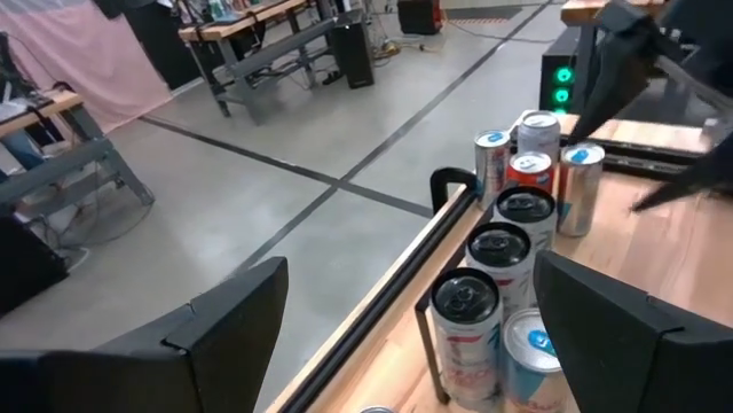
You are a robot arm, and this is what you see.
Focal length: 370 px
Q: Sideways distance, fingertips to the black-topped can near (x=499, y=251)? [centimeters]
A: 10.4 centimetres to the right to line up with the black-topped can near (x=499, y=251).
